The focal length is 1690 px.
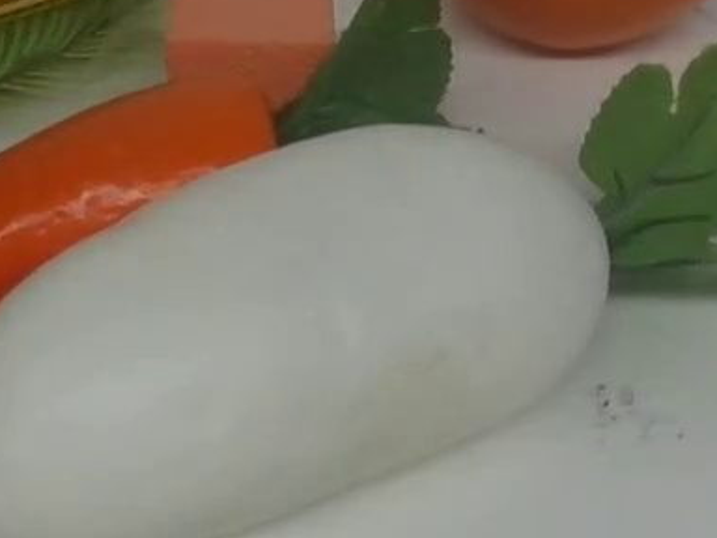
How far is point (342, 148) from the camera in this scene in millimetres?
306

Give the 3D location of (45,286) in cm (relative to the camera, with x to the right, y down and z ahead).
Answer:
(-5.3, 0.3, 28.3)

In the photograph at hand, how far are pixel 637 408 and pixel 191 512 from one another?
9.3cm

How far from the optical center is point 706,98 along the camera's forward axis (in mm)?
336

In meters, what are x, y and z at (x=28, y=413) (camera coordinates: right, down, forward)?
(-0.053, 0.023, 0.267)

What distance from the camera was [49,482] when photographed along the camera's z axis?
0.876 ft

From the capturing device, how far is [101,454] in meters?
0.27

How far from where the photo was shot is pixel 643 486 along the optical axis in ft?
1.01

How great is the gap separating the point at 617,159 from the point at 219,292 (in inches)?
3.91

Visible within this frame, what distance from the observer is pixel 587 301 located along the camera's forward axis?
308mm

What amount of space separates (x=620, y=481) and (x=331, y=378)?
62 mm

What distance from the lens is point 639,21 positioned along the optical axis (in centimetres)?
40.1

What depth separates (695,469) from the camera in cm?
31.1

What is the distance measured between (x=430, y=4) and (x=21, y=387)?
0.429 feet

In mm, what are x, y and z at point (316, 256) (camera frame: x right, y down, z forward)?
(-7, -2, 285)

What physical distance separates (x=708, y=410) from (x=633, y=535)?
37mm

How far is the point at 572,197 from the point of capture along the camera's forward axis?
316mm
